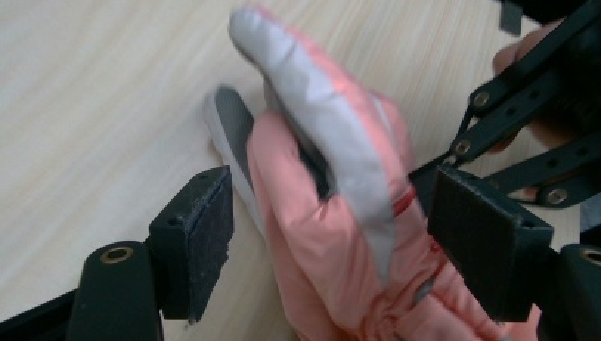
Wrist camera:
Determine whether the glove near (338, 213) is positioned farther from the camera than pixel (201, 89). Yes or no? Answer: no
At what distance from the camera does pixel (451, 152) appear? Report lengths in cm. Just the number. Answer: 13.8
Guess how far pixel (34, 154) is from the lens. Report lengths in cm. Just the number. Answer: 17.1
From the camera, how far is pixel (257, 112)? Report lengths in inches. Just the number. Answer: 8.3
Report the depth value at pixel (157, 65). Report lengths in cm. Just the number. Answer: 21.1
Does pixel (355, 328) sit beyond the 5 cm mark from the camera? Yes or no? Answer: yes
